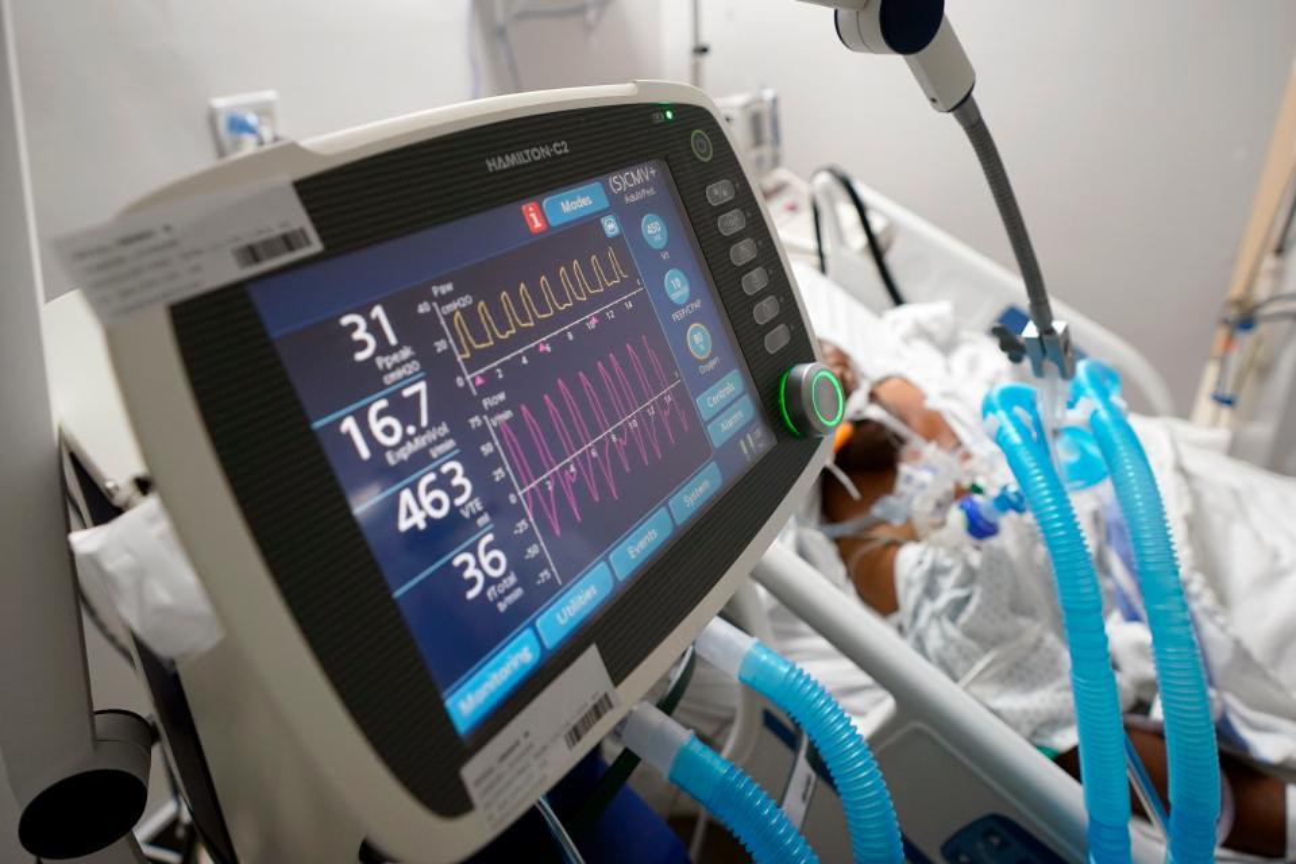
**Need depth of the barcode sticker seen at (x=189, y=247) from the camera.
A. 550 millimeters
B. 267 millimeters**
B

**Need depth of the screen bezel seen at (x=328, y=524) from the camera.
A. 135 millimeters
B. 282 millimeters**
B

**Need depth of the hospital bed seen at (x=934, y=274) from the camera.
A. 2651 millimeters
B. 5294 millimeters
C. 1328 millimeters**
C

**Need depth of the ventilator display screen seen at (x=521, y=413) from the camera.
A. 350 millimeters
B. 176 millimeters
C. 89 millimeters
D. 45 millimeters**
A

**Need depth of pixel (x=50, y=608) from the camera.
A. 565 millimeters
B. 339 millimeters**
B

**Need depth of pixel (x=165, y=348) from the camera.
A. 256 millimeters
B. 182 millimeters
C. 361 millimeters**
A

